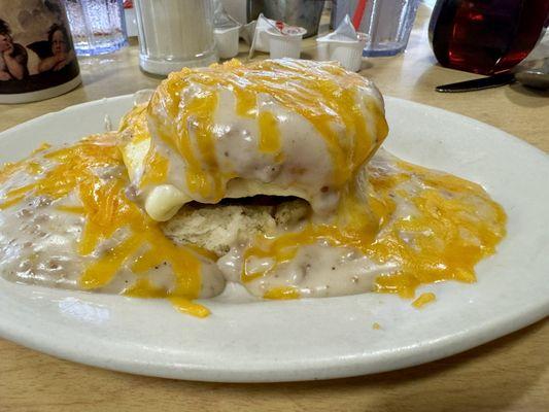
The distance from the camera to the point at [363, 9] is 22.2 in.
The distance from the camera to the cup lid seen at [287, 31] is 21.6 in.
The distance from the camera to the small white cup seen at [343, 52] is 20.9 in.
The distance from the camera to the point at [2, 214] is 13.5 in.
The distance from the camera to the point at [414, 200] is 14.2 in.
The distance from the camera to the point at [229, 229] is 13.8 in.
